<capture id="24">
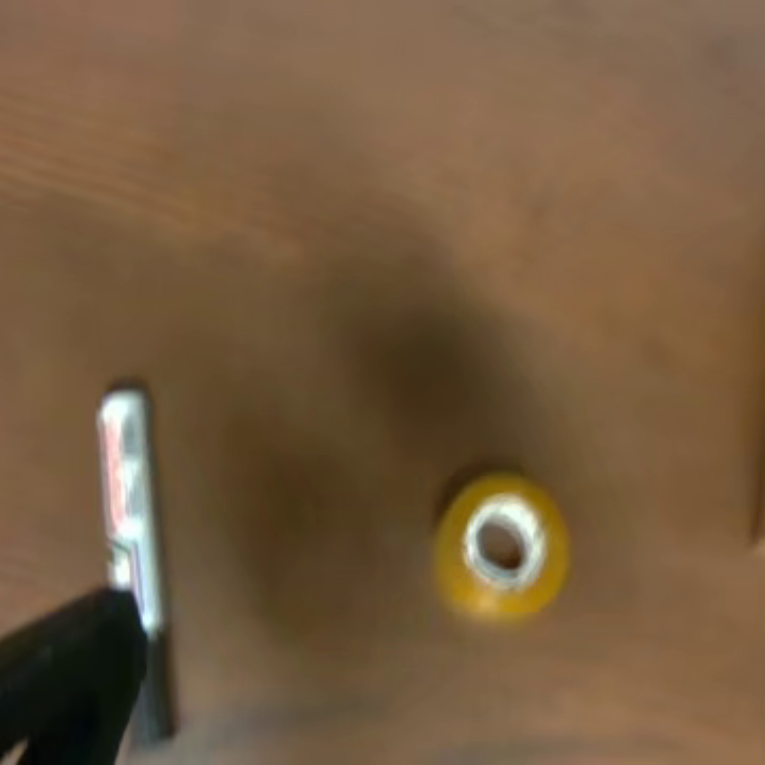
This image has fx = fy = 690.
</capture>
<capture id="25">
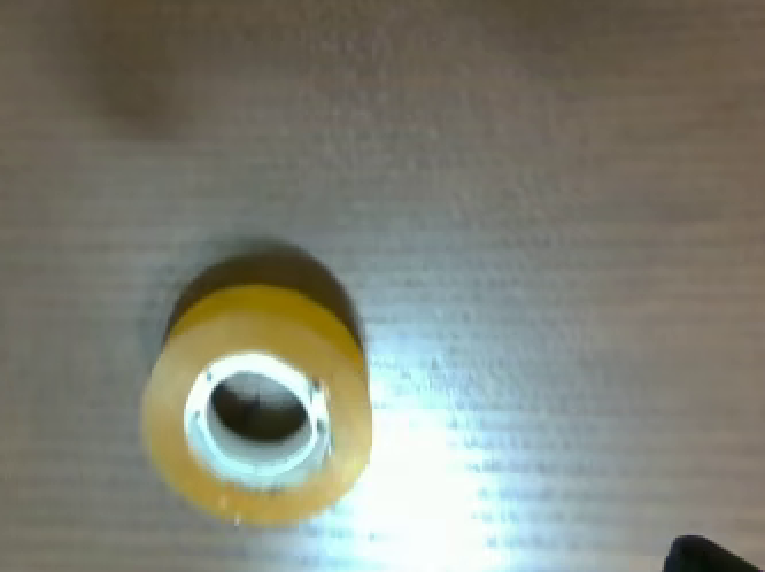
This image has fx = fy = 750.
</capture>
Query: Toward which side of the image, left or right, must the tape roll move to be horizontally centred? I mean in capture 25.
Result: Right
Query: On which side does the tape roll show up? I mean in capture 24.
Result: Right
